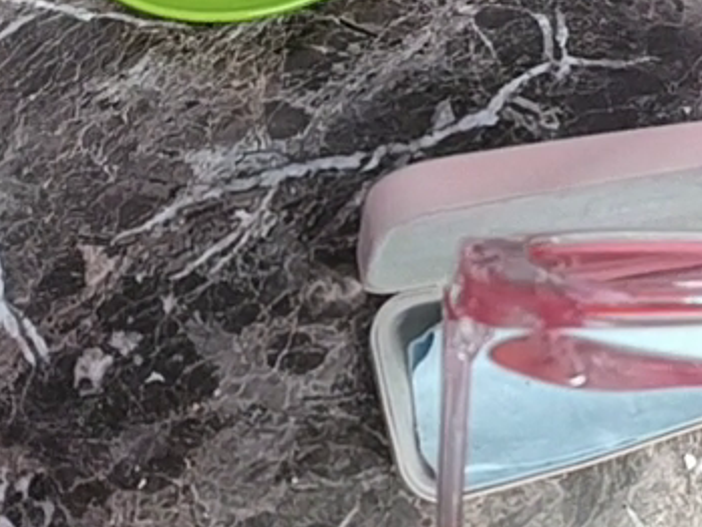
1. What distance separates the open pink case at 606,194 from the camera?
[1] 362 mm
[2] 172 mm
2
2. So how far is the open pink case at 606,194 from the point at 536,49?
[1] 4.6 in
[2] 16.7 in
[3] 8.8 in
1
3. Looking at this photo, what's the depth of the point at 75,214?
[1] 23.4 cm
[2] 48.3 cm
1
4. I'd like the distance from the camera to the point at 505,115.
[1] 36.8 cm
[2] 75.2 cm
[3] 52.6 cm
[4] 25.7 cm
4
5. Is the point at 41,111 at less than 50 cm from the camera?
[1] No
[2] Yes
2
